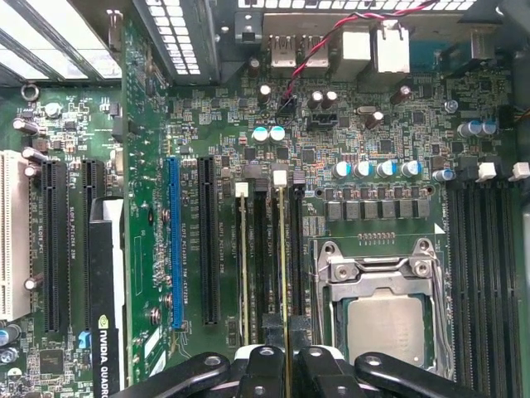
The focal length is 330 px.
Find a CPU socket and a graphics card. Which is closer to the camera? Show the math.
CPU socket: at (383, 310), depth ≈ 18.1 cm
Graphics card: at (106, 290), depth ≈ 11.2 cm
Depths: 11.2 < 18.1
Closer: graphics card
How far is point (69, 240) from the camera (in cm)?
17.8
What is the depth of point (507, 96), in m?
0.198
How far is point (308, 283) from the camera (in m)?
0.185
